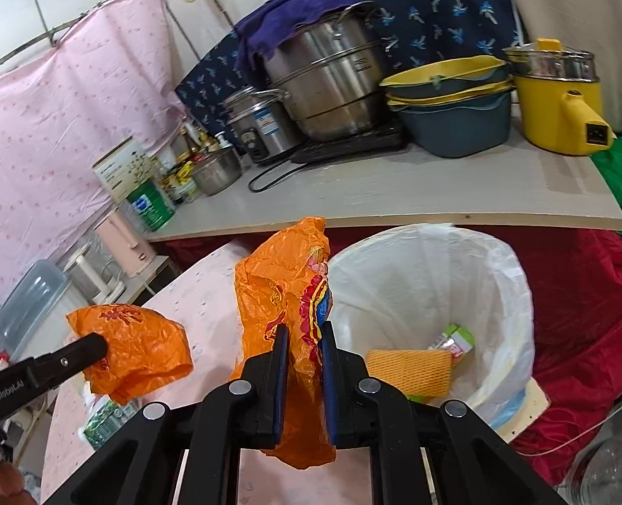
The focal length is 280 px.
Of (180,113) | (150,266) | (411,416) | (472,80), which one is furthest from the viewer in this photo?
(180,113)

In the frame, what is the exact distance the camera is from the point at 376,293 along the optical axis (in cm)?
38.3

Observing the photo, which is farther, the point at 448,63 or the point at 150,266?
the point at 150,266

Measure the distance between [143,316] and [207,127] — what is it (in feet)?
4.458

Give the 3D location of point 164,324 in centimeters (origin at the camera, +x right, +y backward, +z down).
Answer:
(-10.1, -17.0, 4.9)

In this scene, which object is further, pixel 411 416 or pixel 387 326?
pixel 387 326

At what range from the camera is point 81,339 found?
126 millimetres

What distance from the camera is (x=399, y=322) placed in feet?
1.357

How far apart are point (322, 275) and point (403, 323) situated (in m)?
0.336

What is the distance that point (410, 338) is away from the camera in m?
0.426

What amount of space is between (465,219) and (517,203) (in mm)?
71

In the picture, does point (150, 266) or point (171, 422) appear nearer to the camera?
point (171, 422)

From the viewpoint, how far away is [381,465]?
1.81 inches

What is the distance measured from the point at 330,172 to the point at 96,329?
1.670 ft

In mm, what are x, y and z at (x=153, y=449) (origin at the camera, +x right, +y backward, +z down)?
(-37, -46, 46)

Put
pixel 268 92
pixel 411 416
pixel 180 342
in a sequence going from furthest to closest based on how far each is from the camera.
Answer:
pixel 268 92, pixel 180 342, pixel 411 416

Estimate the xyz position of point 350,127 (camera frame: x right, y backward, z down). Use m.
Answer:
(0.084, -0.545, -0.263)

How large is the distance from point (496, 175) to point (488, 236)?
5.13 inches

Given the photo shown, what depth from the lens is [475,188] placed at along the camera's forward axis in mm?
316

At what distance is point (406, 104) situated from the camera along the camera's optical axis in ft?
1.247

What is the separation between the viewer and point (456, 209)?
30.1 centimetres

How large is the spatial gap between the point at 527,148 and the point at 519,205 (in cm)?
17.9

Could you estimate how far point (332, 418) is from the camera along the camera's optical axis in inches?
2.60
